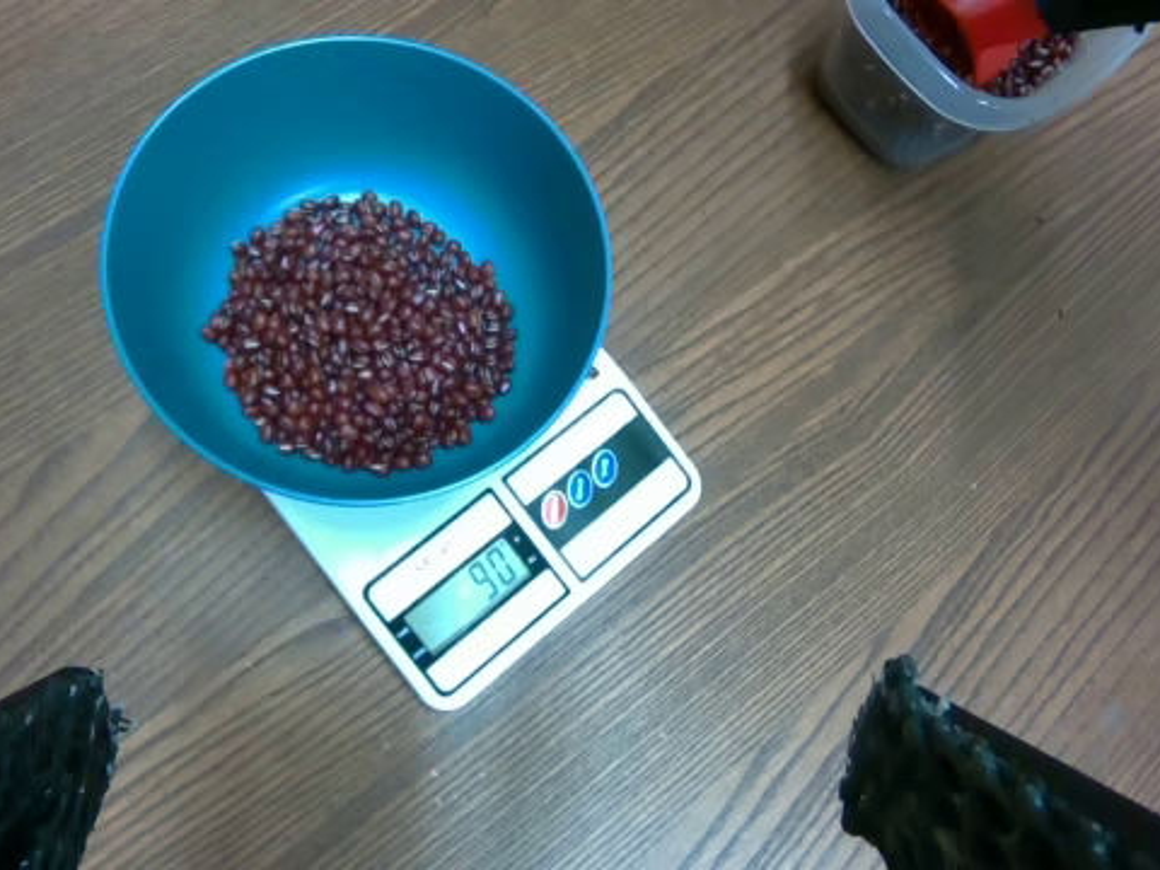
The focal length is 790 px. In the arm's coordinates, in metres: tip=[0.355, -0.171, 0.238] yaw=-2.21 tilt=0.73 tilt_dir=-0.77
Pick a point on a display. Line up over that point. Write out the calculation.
Display: at (496, 571)
Where the gripper would land: (428, 669)
Offset right in the picture ≈ 0.027 m
Offset up in the picture ≈ 0.039 m
Picture right, in the arm's axes = (cos(yaw), sin(yaw)) = (cos(-2.21), sin(-2.21)) = (-0.597, -0.803)
Picture up, in the arm's axes = (-sin(yaw), cos(yaw)) = (0.803, -0.597)
Move = offset right × picture right + offset up × picture up = 0.027 × (-0.597, -0.803) + 0.039 × (0.803, -0.597) = (0.015, -0.045) m
Goal = tip + move = (0.355, -0.171) + (0.015, -0.045) = (0.370, -0.216) m
Length of the move = √(0.015² + (-0.045)²) = 0.047 m
Lined up to begin with (within 0.02 m)? 0.047 ≥ 0.02, so no
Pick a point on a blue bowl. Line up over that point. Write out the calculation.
Blue bowl: at (339, 117)
Where the gripper would land: (428, 669)
Offset right in the picture ≈ -0.043 m
Offset up in the picture ≈ 0.206 m
Picture right, in the arm's axes = (cos(yaw), sin(yaw)) = (cos(-2.21), sin(-2.21)) = (-0.597, -0.803)
Picture up, in the arm's axes = (-sin(yaw), cos(yaw)) = (0.803, -0.597)
Move = offset right × picture right + offset up × picture up = -0.043 × (-0.597, -0.803) + 0.206 × (0.803, -0.597) = (0.191, -0.088) m
Goal = tip + move = (0.355, -0.171) + (0.191, -0.088) = (0.546, -0.259) m
Length of the move = √(0.191² + (-0.088)²) = 0.210 m
Lined up to begin with (within 0.02 m)? 0.210 ≥ 0.02, so no
